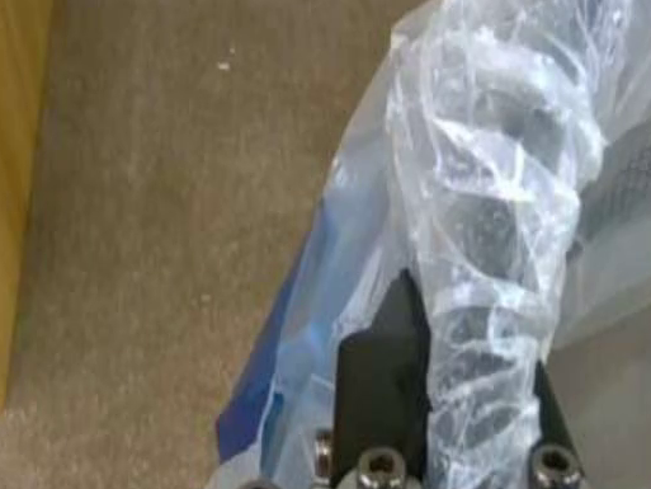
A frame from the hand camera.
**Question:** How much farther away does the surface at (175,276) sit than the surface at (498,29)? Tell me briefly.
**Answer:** 373 mm, approximately.

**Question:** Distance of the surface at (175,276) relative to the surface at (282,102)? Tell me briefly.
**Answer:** Close to 179 mm.

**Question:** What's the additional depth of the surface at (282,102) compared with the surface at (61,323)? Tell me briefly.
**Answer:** Estimated 139 mm.

